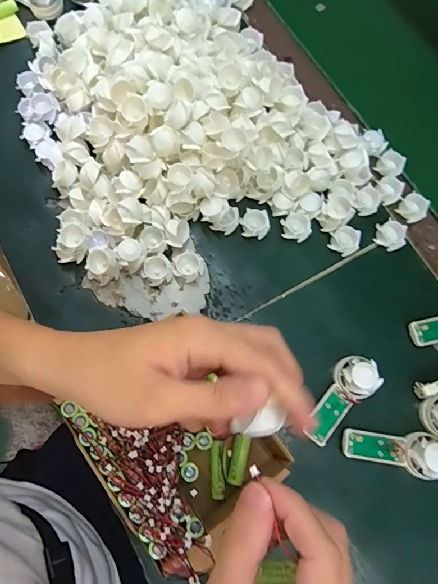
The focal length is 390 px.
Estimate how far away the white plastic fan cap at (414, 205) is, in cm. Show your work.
Edge pixels: (428, 199), (405, 222)
Real size ~ 3.6 cm
Size in the image = sqrt((428 - 405)**2 + (222 - 199)**2) = 33 px
Depth = focal length * real size / size in the image = 390 * 3.6 / 33 = 42.5 cm
